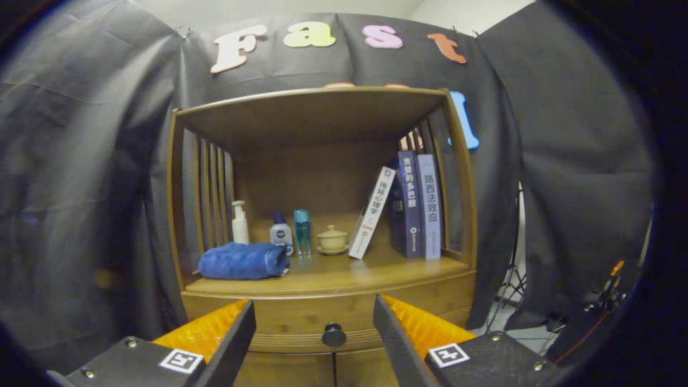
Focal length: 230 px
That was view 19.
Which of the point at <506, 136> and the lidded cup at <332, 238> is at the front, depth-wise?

the lidded cup at <332, 238>

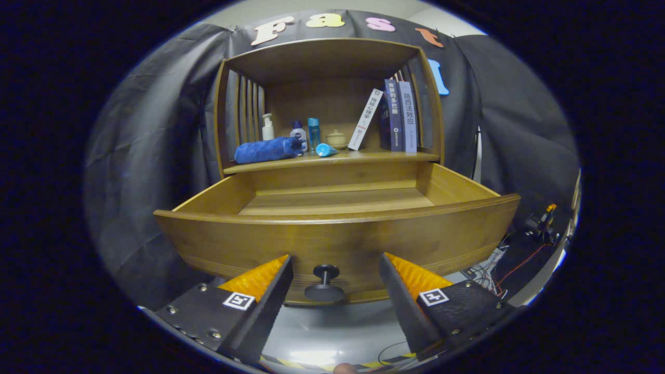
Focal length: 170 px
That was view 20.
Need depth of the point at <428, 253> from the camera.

14.8 centimeters

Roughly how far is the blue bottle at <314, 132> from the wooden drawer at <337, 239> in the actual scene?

52.1 centimeters

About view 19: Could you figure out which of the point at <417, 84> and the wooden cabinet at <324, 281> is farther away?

the point at <417, 84>

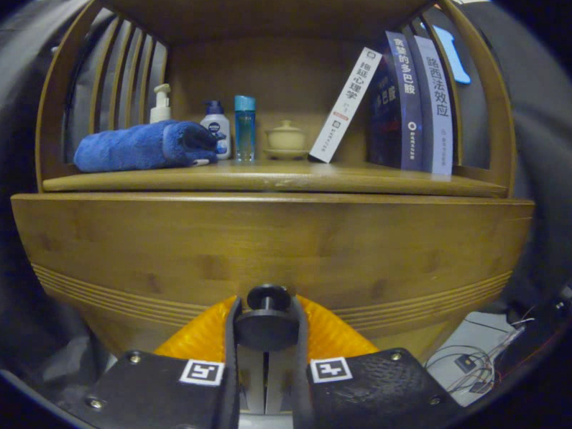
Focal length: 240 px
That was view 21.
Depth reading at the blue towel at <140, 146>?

20.7 centimeters

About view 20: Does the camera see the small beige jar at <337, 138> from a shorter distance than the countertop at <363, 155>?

nope

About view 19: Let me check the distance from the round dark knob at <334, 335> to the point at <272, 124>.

52.2 centimeters

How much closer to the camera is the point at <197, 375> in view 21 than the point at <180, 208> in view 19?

30.0 centimeters

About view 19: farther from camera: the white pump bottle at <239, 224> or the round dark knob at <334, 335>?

the white pump bottle

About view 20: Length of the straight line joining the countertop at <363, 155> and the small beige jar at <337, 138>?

22.1 centimeters

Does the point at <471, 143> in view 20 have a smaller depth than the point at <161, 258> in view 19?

nope

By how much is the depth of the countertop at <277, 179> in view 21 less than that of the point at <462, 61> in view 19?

75.9 centimeters

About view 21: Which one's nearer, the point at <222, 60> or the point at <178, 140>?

the point at <178, 140>

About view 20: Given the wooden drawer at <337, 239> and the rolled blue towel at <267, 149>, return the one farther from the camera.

the rolled blue towel

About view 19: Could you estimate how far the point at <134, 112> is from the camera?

53.5 centimeters

